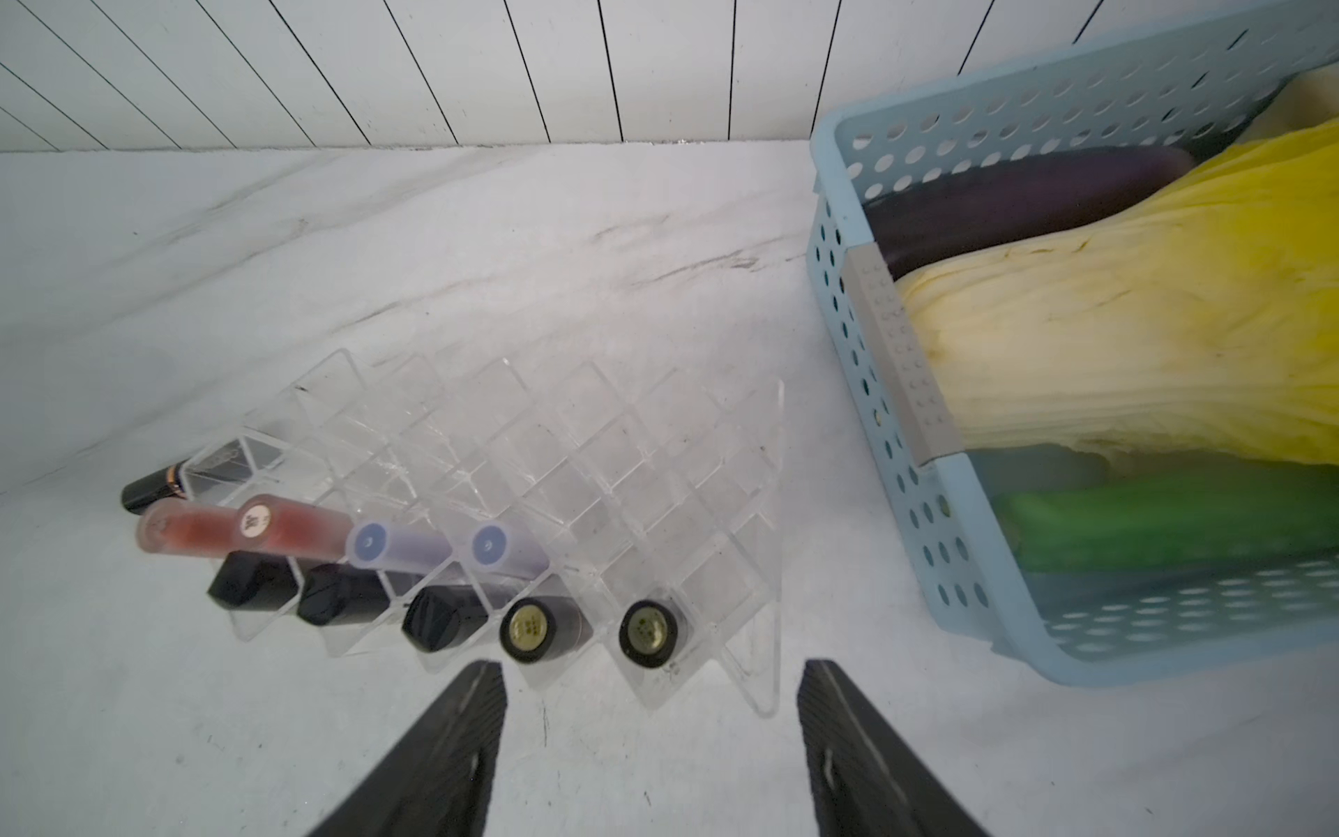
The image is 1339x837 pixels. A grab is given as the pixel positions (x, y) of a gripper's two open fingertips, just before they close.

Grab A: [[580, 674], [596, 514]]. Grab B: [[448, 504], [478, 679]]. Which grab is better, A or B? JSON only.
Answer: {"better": "B", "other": "off_balance"}

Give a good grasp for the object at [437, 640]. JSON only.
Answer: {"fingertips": [[444, 702], [481, 507]]}

